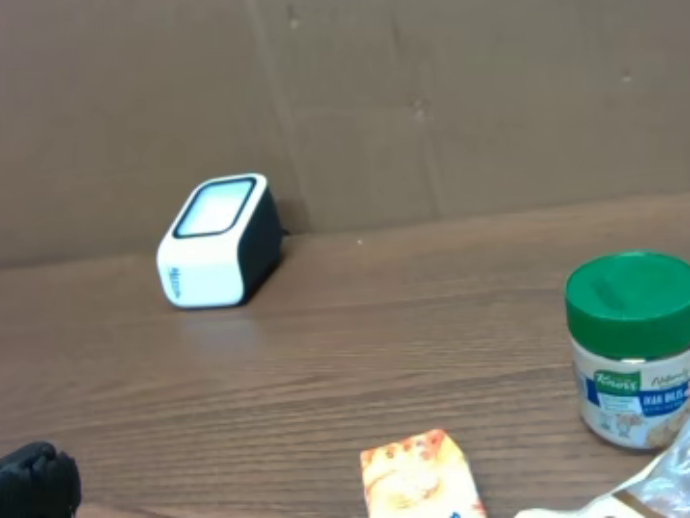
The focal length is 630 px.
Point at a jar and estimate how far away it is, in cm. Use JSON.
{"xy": [636, 318], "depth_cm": 28.9}
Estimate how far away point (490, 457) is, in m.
0.344
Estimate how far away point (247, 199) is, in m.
0.609
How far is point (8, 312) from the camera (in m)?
0.702
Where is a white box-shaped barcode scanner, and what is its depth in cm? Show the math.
Position in the image: (220, 249)
Edges: (159, 252), (283, 232)
Span in pixels = sqrt((283 - 159)**2 + (252 - 232)**2) = 126 px
True span ~ 12.2 cm
Distance from the camera = focal length * true span / span in pixels = 630 * 12.2 / 126 = 61.0 cm
